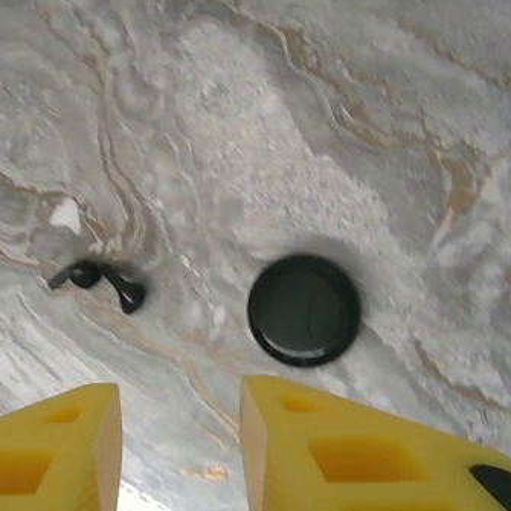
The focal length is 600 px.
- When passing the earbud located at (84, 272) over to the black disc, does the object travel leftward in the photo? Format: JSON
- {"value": "no"}
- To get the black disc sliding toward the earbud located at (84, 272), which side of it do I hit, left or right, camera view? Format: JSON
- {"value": "right"}
